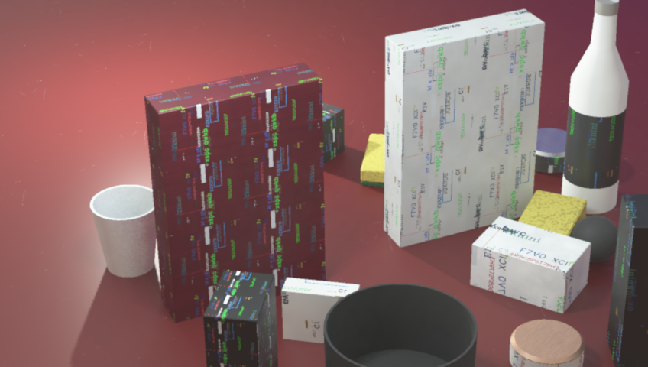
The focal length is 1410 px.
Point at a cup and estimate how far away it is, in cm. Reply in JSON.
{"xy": [126, 235], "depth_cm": 177.8}
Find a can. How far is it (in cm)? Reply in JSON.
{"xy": [546, 345], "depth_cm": 162.3}
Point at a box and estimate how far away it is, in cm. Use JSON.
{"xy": [530, 264], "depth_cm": 172.8}
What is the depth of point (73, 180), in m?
2.042
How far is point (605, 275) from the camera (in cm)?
180.8
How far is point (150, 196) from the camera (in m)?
1.827
